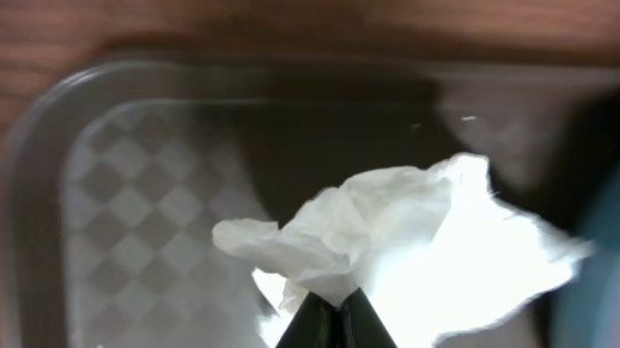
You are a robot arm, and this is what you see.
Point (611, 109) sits 155mm from the camera.
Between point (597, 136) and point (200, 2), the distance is 170mm.
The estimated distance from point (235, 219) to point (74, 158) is 59mm.
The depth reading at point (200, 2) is 140mm.
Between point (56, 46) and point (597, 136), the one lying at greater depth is point (597, 136).
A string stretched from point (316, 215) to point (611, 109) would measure 134mm.
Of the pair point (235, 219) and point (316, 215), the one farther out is point (235, 219).
